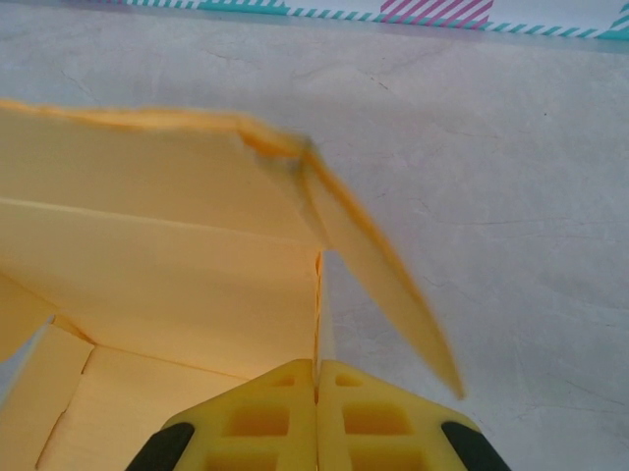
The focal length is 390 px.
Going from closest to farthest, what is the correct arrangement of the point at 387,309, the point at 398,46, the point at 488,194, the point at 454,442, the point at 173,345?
the point at 454,442
the point at 173,345
the point at 387,309
the point at 488,194
the point at 398,46

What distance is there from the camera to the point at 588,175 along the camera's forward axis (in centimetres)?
23.0

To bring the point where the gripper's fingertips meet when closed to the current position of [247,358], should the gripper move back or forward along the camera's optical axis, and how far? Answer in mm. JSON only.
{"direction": "forward", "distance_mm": 81}

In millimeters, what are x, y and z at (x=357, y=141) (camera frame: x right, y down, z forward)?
(32, -64, 261)

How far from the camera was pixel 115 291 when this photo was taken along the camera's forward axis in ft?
0.48

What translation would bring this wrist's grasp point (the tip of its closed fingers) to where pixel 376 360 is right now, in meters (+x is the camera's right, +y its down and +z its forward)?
(0.033, 0.029, 0.106)

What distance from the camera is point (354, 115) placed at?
272mm

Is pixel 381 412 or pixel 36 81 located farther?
pixel 36 81

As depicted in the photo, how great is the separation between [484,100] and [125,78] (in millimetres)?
282

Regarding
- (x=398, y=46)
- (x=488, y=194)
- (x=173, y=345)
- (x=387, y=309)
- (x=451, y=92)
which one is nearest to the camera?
(x=173, y=345)

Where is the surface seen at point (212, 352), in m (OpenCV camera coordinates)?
(-0.045, 0.054, 0.179)

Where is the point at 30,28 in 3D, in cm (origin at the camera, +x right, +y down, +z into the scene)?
(-26.7, -19.9, 36.7)

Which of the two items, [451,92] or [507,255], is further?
[451,92]

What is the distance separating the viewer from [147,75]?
0.32 m

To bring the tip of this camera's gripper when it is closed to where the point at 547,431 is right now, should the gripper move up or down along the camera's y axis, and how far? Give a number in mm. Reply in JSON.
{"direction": "down", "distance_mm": 55}

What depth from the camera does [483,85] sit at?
0.27m

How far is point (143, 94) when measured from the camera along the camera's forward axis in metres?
0.31

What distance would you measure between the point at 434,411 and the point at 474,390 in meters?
0.14

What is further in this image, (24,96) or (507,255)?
(24,96)

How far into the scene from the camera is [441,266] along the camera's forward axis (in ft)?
0.71

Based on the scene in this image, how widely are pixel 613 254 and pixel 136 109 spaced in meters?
0.33

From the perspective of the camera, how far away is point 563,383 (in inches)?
7.23

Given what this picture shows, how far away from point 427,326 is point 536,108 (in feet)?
0.56

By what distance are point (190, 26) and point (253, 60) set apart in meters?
0.08

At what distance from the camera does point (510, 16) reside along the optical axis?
0.30 metres

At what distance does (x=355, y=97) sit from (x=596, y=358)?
214mm

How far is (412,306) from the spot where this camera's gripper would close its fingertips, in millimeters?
128
